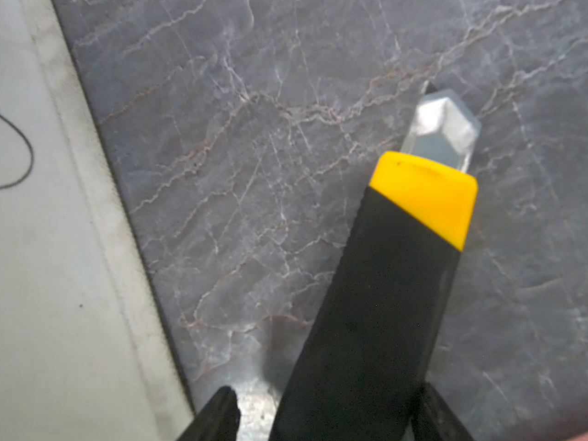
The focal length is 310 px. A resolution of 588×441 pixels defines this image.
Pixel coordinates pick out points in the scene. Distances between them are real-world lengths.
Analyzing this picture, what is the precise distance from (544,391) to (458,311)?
1.21 inches

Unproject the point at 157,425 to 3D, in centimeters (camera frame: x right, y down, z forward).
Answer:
(-5.0, 7.1, 11.8)

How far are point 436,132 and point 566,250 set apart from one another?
0.05m

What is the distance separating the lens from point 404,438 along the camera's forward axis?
0.09 meters

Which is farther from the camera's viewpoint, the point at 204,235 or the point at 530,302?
the point at 204,235

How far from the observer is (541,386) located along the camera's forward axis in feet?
0.27

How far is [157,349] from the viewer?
11.8 centimetres

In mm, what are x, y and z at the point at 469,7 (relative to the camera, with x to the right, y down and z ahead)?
(52, -59, 89)

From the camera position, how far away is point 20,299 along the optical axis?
107mm

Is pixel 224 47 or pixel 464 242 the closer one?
pixel 464 242

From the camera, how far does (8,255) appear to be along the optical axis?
0.11 meters

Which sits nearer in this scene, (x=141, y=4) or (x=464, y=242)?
(x=464, y=242)

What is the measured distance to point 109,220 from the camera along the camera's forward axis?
0.409 ft

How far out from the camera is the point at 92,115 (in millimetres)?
130

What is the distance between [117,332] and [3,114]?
0.08 metres

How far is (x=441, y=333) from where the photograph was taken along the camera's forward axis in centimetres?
8.9

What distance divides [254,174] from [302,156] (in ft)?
0.06

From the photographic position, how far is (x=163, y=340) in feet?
0.39

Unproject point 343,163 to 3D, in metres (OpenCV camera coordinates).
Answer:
(0.017, -0.017, 0.100)

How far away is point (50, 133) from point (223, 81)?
0.226 feet

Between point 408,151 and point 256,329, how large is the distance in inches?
2.91
